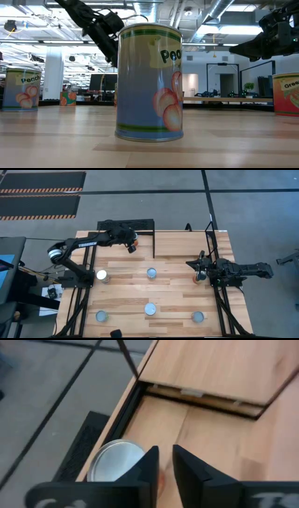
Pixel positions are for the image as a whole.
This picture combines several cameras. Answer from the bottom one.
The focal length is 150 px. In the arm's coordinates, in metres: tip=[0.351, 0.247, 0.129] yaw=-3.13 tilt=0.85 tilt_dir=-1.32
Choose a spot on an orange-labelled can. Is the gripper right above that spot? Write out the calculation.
Orange-labelled can: pixel (114, 463)
Spot straight below the gripper: (181, 477)
Error right in the image ≈ -0.060 m
Error up in the image ≈ 0.004 m
Image right, in the arm's axes = (cos(yaw), sin(yaw)) = (cos(-3.13), sin(-3.13)) = (-1.000, -0.012)
Image up, in the arm's axes = (-sin(yaw), cos(yaw)) = (0.012, -1.000)
Move = error right * image right + error up * image up = -0.060 * (-1.000, -0.012) + 0.004 * (0.012, -1.000) = (0.060, -0.003) m
New position = tip + move = (0.351, 0.247) + (0.060, -0.003) = (0.411, 0.244) m
Length of the move = sqrt(0.060^2 + (-0.003)^2) = 0.060 m
Lined up (within 0.02 m)? 0.060 >= 0.02, so no
